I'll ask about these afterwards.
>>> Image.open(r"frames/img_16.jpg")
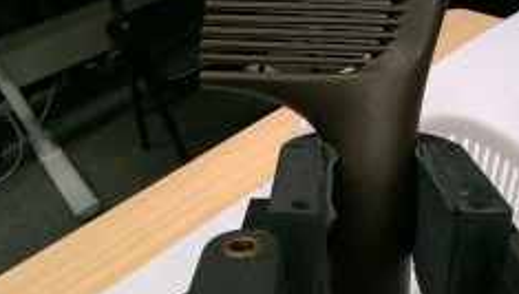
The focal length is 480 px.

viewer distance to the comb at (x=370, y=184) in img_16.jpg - 3.7 inches
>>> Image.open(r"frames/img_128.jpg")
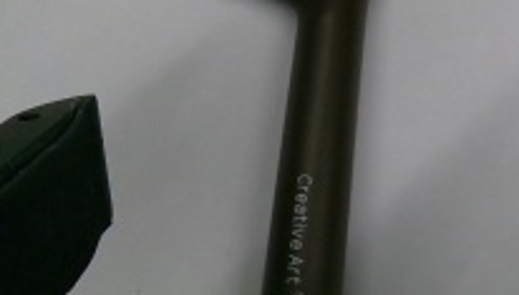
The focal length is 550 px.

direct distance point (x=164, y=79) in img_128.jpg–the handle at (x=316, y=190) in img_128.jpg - 2.3 inches
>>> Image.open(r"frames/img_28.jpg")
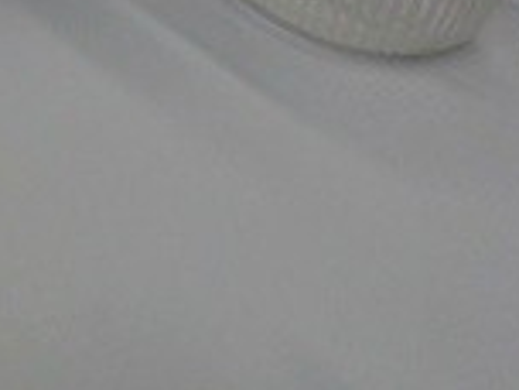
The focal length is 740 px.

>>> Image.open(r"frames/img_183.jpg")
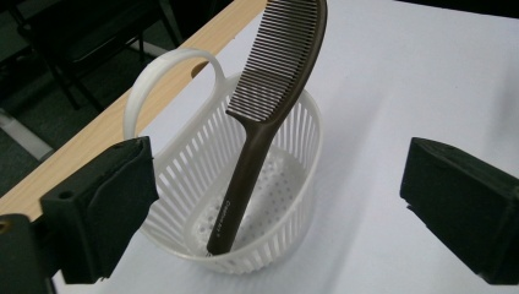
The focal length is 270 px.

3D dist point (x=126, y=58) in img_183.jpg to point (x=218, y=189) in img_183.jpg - 62.2 inches
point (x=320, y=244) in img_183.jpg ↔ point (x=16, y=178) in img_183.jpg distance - 54.5 inches
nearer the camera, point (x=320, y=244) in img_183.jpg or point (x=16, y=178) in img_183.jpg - Point (x=320, y=244) in img_183.jpg
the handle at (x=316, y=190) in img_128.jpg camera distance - 5.0 inches
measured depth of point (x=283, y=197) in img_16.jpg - 3.2 inches
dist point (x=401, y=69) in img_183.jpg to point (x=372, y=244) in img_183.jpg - 9.0 inches
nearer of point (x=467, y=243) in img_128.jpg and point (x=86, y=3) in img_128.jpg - Point (x=467, y=243) in img_128.jpg
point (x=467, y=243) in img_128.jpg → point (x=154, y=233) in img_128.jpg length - 3.2 inches
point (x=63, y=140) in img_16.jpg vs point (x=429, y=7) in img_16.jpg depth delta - 64.6 inches
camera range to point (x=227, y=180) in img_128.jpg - 5.9 inches
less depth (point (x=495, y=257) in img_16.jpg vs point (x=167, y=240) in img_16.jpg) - Point (x=495, y=257) in img_16.jpg
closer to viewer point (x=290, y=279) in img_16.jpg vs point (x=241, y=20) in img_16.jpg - Point (x=290, y=279) in img_16.jpg
